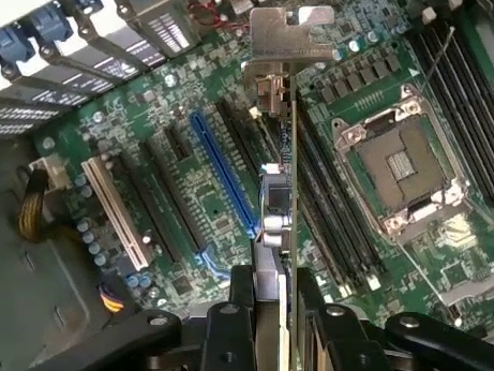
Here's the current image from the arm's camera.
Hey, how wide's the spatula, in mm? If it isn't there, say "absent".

absent

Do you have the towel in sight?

no

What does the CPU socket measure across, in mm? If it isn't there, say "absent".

73

